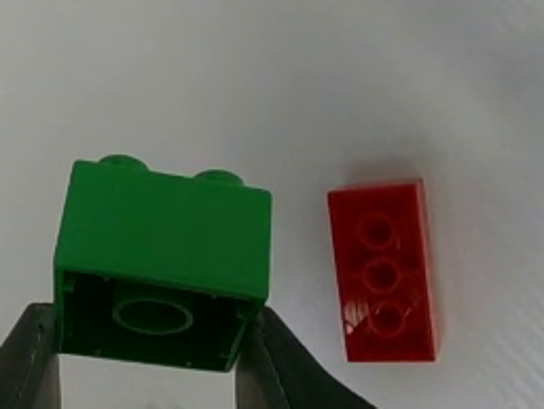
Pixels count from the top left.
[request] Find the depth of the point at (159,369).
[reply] 36 cm
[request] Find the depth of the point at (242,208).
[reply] 13 cm
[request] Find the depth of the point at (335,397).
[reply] 10 cm
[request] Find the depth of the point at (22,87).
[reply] 36 cm
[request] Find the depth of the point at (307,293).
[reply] 34 cm
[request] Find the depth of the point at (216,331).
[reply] 14 cm
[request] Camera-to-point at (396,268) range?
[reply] 30 cm
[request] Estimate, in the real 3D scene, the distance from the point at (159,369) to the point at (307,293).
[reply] 8 cm
